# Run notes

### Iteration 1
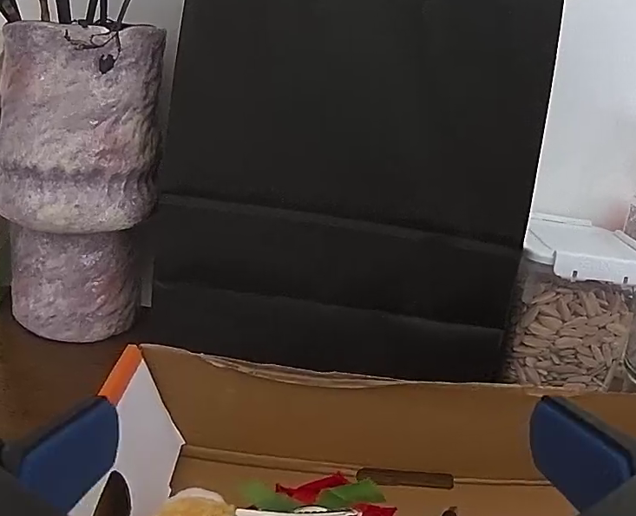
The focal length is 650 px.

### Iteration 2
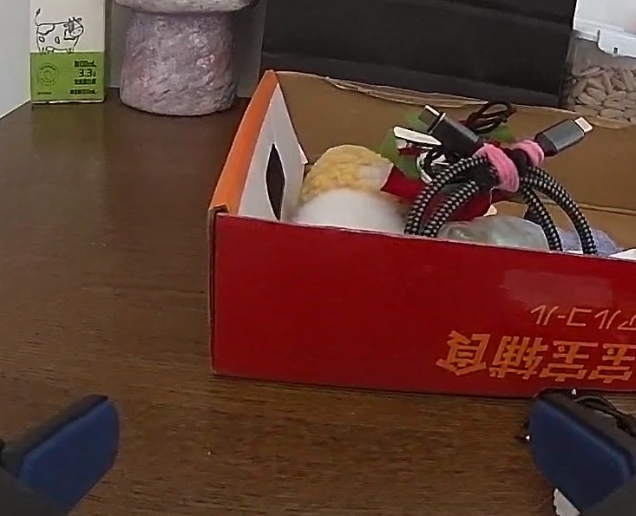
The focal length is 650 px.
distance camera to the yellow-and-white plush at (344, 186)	0.298 meters
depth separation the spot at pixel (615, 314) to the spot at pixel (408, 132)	0.052 meters
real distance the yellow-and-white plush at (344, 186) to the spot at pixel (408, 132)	0.039 meters
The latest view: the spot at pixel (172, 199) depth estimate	0.397 meters
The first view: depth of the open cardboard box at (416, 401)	0.355 meters
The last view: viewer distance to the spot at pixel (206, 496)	0.197 meters
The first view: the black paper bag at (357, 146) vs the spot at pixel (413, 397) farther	The black paper bag at (357, 146)
